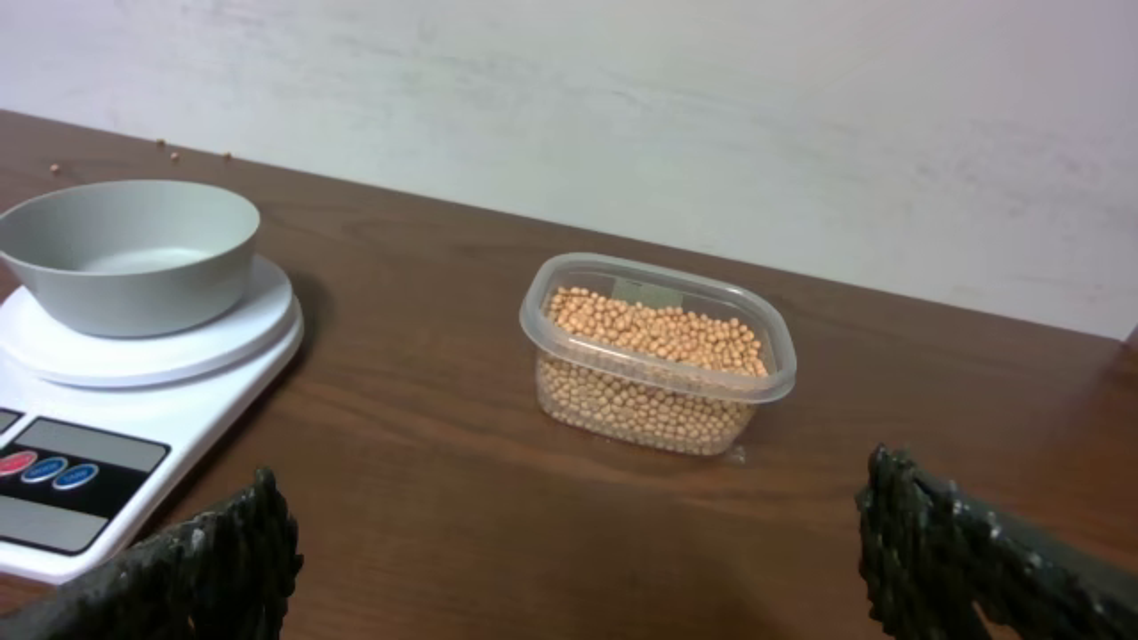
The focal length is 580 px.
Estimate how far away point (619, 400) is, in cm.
32.1
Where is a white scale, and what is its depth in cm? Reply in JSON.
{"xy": [120, 408], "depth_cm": 27.8}
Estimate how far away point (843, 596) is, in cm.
28.0
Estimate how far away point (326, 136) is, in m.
0.59
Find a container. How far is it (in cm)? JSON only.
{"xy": [649, 400], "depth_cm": 31.7}
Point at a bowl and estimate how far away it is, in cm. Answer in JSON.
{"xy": [128, 251], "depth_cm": 35.1}
